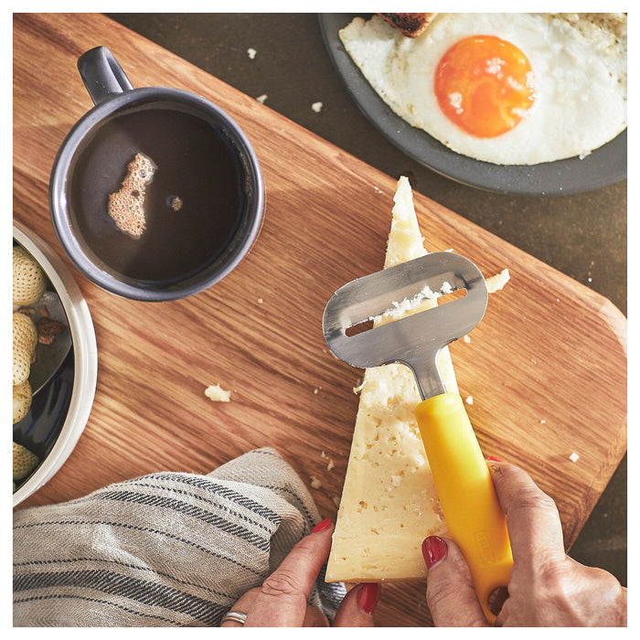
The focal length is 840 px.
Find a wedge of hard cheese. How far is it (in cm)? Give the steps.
Location: (389, 454)
Endpoints: (376, 581), (406, 180)
Span in pixels = sqrt((406 - 376)^2 + (581 - 180)^2) = 402 px
True span ≈ 17.3 cm
Depth = focal length * true span / span in pixels = 840 * 17.3 / 402 = 36.1 cm
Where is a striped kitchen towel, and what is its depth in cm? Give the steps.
Location: (162, 547)
Endpoints: (14, 580), (318, 514)
Span in pixels = sqrt((318 - 14)^2 + (580 - 514)^2) = 311 px
True span ≈ 13.3 cm
Depth = focal length * true span / span in pixels = 840 * 13.3 / 311 = 35.9 cm
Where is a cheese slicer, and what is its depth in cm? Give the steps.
Location: (435, 402)
Endpoints: (389, 268), (493, 619)
Span in pixels = sqrt((493 - 389)^2 + (619 - 268)^2) = 366 px
True span ≈ 14.8 cm
Depth = focal length * true span / span in pixels = 840 * 14.8 / 366 = 34.0 cm
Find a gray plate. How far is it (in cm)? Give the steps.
Location: (462, 165)
Endpoints: (327, 49), (618, 181)
Span in pixels = sqrt((618 - 327)^2 + (181 - 49)^2) = 320 px
True span ≈ 14.6 cm
Depth = focal length * true span / span in pixels = 840 * 14.6 / 320 = 38.3 cm
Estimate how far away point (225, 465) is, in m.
0.37
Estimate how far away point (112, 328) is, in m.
0.38
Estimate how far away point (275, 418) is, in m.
0.38
